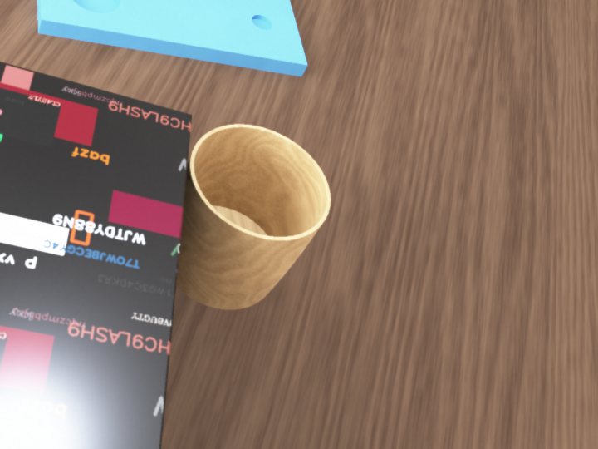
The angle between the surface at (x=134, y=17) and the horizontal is 0°.
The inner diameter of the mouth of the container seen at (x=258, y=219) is 2.7 inches.
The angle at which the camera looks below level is 45°.
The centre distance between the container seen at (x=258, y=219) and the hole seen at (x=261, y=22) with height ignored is 7.8 inches.
